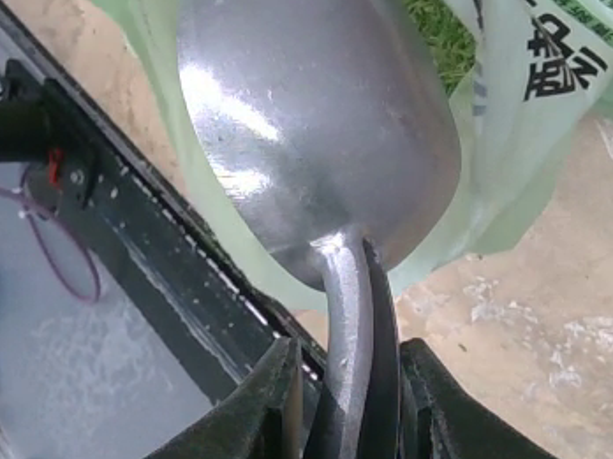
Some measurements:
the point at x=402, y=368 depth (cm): 13
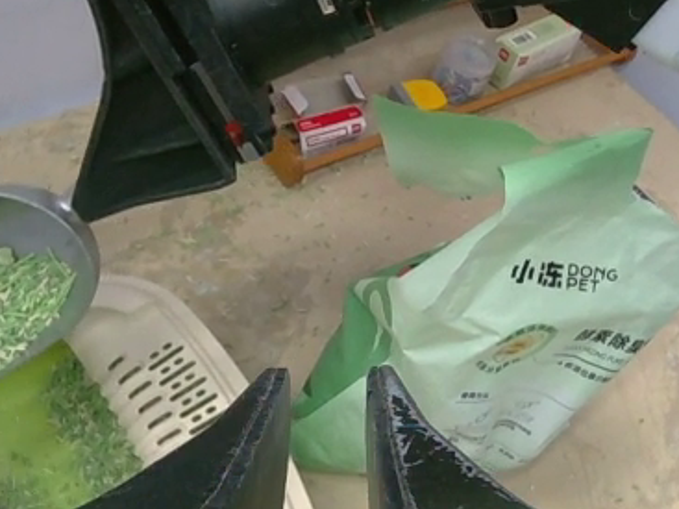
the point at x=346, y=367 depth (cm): 48
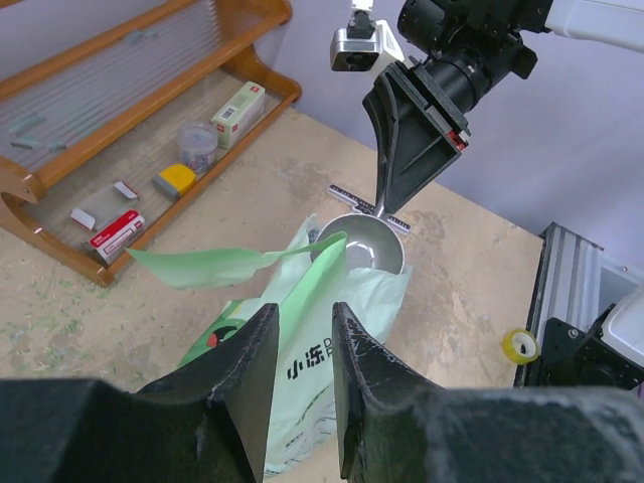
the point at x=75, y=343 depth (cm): 45
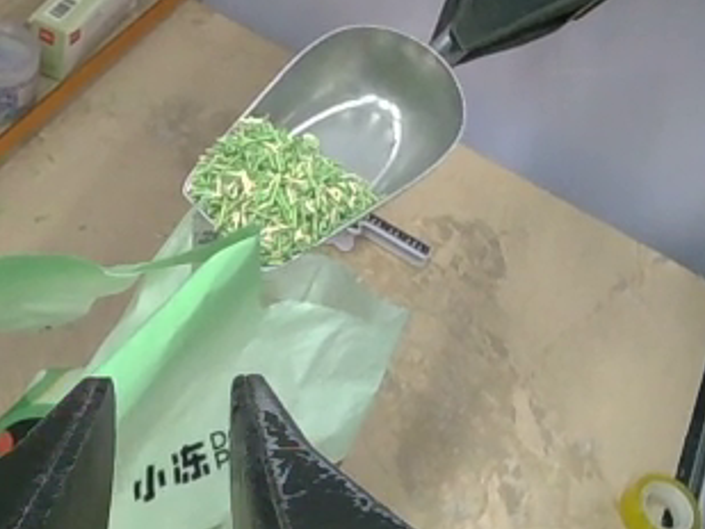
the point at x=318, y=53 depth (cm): 41
